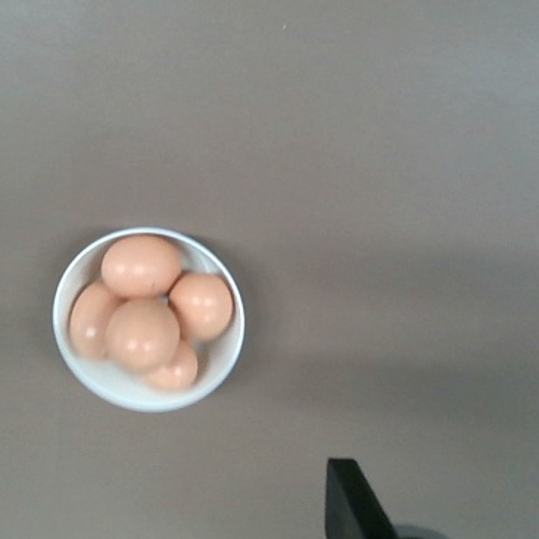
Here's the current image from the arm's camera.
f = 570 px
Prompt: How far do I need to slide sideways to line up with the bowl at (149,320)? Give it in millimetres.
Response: 19 mm to the left.

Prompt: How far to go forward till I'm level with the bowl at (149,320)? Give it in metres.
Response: Approx. 0.173 m.

